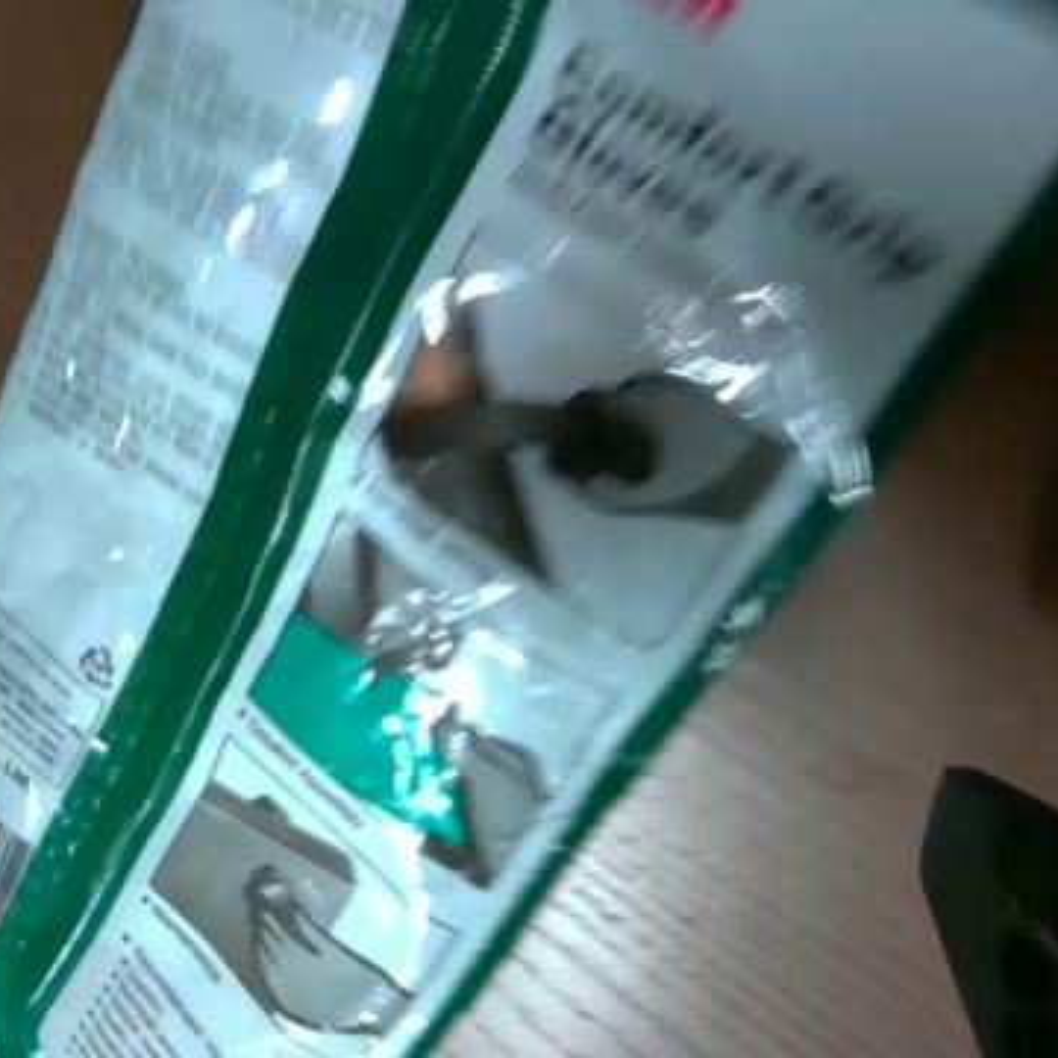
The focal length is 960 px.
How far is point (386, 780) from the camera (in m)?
0.152
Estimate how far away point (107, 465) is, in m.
0.170
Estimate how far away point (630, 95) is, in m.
0.119
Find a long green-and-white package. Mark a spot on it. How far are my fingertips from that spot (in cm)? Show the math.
Where the fingertips would meet: at (418, 874), depth ≈ 9.5 cm
Long green-and-white package: at (524, 277), depth ≈ 12.9 cm
Forward = object depth - fingertip depth = 12.9 - 9.5 = 3.4 cm
Right of the fingertips ≈ 1.4 cm
Down from the fingertips ≈ -6.8 cm
Total distance = √(forward² + right² + down²) = √(3.4² + 1.4² + (-6.8)²) = 7.7 cm
